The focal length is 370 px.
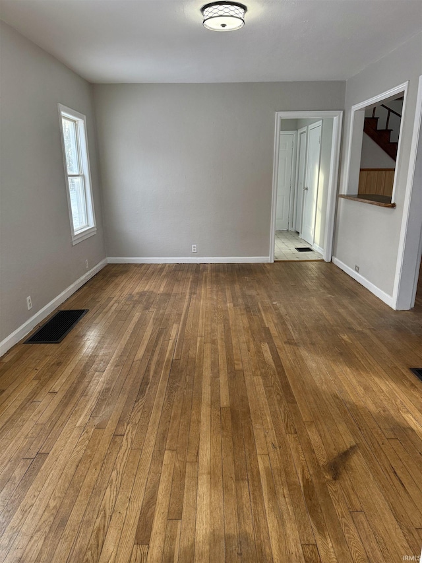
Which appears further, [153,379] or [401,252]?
[401,252]

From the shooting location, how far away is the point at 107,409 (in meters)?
2.34

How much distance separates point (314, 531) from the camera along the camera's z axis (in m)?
1.53

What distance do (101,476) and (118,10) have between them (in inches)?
126

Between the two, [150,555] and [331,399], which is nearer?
[150,555]

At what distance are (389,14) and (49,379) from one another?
3.88 metres

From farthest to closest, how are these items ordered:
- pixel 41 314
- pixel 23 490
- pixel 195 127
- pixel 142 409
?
pixel 195 127 > pixel 41 314 > pixel 142 409 > pixel 23 490

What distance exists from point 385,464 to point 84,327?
2.79m

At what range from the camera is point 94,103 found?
17.7 feet

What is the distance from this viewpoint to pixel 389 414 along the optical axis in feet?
7.45

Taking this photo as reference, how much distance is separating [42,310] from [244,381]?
2313mm

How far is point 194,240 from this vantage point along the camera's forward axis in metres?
5.89

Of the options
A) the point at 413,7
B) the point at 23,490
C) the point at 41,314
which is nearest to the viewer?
the point at 23,490

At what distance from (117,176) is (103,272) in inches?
59.0

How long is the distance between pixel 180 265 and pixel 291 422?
3.93 meters

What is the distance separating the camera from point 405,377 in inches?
105

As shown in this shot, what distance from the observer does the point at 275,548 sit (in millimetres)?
1462

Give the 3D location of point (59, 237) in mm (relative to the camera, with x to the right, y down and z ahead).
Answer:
(-1729, -497, 4188)

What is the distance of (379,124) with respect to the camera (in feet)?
20.2

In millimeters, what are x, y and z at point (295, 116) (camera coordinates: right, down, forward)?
(1241, -2415, 5371)

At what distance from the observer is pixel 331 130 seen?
19.5 ft

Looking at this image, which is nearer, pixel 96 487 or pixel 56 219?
pixel 96 487

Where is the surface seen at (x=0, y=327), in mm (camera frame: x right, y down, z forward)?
(-1740, 381, 3027)
